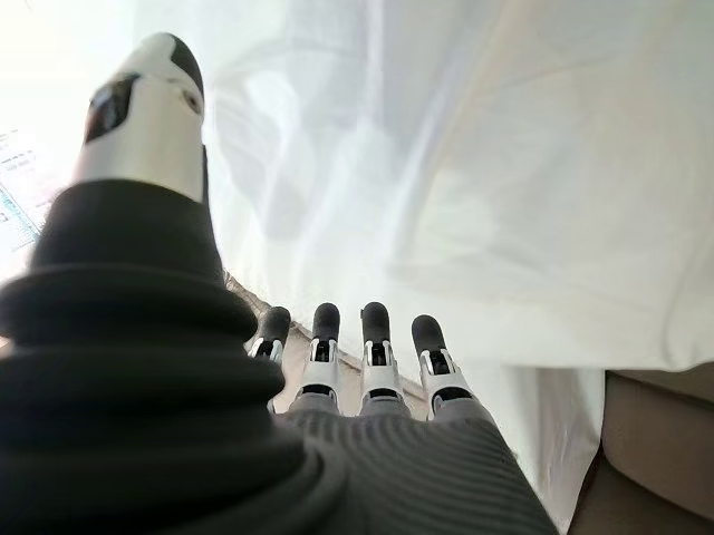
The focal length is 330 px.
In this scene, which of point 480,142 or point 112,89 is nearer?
point 112,89

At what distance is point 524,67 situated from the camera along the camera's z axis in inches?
4.99

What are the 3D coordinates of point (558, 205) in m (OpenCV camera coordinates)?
(0.104, -0.030, 0.150)

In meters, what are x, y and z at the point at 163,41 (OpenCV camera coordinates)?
(-0.035, -0.049, 0.069)

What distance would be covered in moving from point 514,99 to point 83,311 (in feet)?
0.526

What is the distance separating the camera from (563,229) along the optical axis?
0.155m

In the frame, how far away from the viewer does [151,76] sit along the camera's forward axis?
2.47 inches

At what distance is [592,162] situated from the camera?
0.134 metres

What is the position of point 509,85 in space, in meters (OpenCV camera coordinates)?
(0.072, -0.075, 0.133)

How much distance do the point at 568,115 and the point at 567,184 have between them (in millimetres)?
29

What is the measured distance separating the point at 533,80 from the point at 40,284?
0.536ft

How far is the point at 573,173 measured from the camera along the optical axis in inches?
5.51

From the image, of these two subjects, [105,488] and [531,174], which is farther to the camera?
[531,174]

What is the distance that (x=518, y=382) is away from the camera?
37.5 cm

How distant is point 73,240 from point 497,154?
161mm

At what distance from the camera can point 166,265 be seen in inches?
2.07

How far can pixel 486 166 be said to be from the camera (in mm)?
158

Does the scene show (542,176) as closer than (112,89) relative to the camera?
No

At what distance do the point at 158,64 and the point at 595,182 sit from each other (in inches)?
6.39

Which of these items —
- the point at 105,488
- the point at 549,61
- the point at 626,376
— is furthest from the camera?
the point at 626,376

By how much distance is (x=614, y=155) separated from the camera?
0.425 ft

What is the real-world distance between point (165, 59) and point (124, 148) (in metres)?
0.025

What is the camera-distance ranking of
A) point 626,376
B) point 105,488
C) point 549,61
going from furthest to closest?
point 626,376 → point 549,61 → point 105,488
